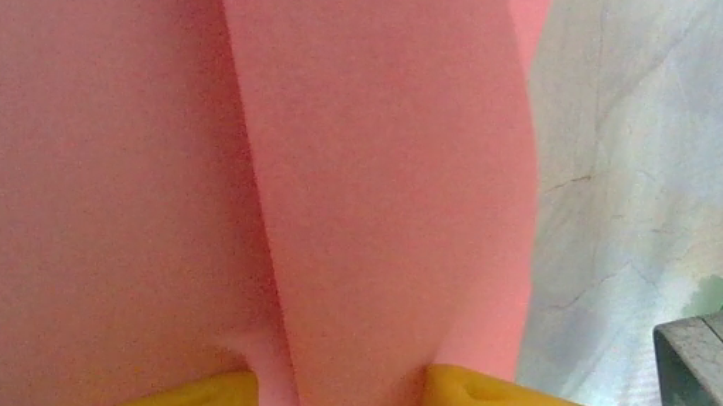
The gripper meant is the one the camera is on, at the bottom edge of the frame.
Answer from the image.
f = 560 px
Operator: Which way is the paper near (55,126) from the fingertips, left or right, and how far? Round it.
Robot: Left: 3cm.
